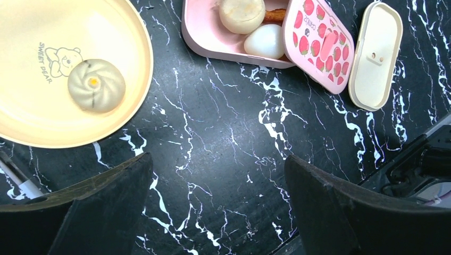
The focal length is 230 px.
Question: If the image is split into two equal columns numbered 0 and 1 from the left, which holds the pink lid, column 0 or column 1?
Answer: column 1

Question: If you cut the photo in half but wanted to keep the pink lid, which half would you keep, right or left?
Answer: right

